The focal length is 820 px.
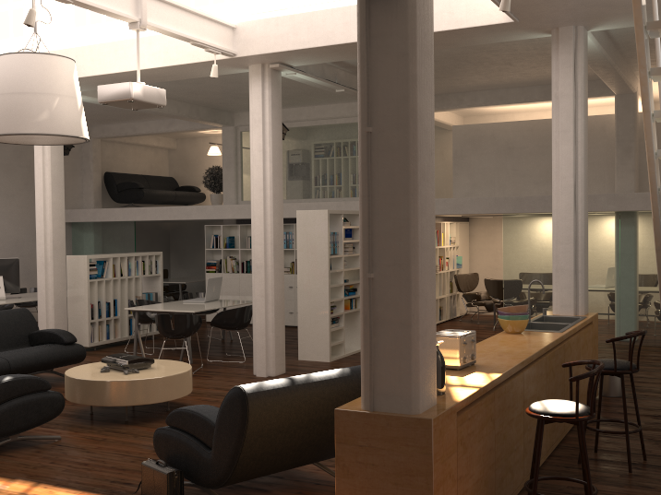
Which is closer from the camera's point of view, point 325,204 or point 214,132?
point 325,204

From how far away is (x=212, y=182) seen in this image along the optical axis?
852 inches

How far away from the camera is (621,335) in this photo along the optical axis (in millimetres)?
16334

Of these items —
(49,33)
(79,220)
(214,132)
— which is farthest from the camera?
(214,132)

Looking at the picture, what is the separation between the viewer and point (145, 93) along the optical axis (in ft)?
33.7

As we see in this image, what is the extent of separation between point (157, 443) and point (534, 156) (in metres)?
12.8

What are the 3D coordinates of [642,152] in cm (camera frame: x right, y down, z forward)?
(644, -196, 1706)

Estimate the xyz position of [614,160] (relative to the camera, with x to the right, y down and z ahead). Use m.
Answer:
(5.94, -1.82, 17.31)

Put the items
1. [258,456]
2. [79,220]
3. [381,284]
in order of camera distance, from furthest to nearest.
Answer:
[79,220] → [258,456] → [381,284]

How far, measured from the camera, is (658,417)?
33.3ft

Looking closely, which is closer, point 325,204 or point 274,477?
point 274,477

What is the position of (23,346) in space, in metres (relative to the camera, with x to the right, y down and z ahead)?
(-4.91, 1.58, 12.97)

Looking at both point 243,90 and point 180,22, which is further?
point 243,90

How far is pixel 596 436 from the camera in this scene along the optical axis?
853 cm

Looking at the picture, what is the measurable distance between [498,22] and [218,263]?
11.7 m

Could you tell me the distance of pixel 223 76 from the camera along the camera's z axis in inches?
622

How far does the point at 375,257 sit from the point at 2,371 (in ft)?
26.2

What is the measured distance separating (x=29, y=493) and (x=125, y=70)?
7.88 m

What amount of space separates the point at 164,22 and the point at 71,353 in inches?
209

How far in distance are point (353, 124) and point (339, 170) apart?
1.12 metres

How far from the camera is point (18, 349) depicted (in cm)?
1230

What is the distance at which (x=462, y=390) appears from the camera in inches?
238

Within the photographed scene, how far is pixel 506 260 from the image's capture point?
56.8 feet
